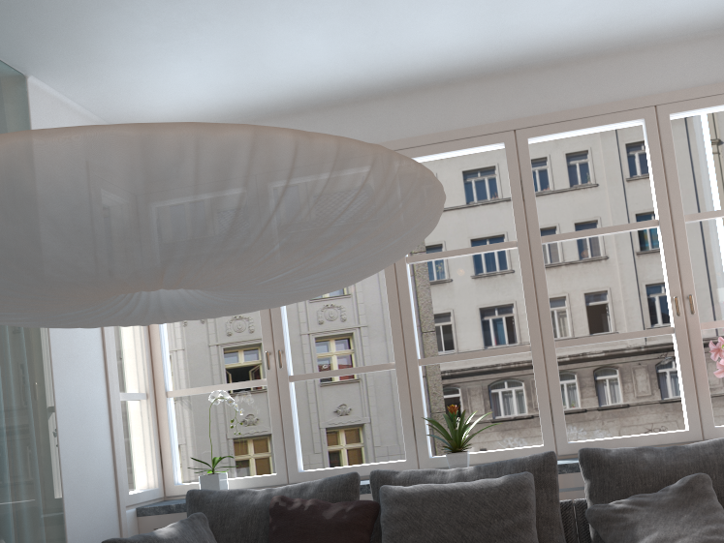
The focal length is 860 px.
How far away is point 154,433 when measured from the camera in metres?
4.52

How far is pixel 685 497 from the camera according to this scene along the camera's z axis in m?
3.20

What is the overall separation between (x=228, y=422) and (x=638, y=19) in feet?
203

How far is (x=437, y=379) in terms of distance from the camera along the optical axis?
59.4 metres

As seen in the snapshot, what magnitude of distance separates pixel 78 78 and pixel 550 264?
184 feet

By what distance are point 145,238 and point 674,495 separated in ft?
8.05

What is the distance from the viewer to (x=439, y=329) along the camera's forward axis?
60.9m

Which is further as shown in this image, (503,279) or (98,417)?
(503,279)

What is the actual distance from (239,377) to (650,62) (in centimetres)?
6122

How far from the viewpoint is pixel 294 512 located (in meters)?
3.58

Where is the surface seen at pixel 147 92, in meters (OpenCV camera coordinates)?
(-1.02, -0.85, 4.24)

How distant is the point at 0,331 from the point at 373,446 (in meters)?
58.1

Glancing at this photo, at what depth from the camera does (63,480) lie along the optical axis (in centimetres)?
364

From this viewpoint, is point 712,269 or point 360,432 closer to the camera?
point 712,269

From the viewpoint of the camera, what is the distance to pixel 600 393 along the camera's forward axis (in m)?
55.6

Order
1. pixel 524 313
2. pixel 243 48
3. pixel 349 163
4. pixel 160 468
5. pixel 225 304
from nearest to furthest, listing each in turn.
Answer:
pixel 349 163, pixel 225 304, pixel 243 48, pixel 160 468, pixel 524 313

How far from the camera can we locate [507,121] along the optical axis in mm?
4396

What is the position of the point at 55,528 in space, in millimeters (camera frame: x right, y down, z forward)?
(-1273, 1070, 3518)

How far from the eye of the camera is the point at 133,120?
458cm

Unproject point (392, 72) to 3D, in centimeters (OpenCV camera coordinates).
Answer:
(15, -97, 432)

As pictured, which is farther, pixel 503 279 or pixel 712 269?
pixel 503 279

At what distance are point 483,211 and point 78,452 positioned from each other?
190 ft

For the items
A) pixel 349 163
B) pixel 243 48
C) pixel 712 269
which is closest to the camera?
pixel 349 163
